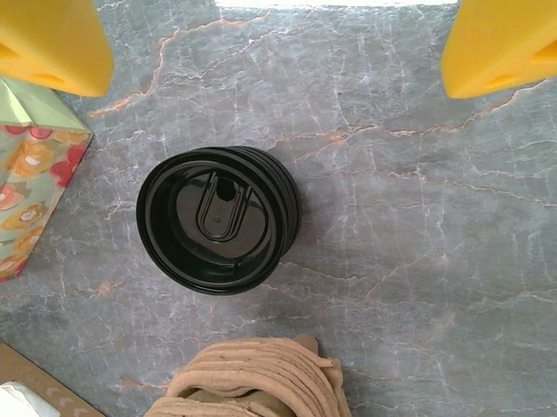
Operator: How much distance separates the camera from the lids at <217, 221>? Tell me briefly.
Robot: 219 millimeters.
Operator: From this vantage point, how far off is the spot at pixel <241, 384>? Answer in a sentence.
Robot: Its depth is about 185 millimeters.
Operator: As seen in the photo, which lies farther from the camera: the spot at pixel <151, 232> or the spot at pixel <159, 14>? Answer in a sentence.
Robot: The farther one is the spot at pixel <159, 14>.
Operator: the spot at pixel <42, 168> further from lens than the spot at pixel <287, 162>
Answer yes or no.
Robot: Yes.
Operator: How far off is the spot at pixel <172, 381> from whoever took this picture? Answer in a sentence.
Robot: I'd estimate 208 millimeters.
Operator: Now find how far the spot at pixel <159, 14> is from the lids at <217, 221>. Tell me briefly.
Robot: approx 186 millimeters
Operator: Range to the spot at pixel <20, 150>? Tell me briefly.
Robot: Maybe 279 millimeters.
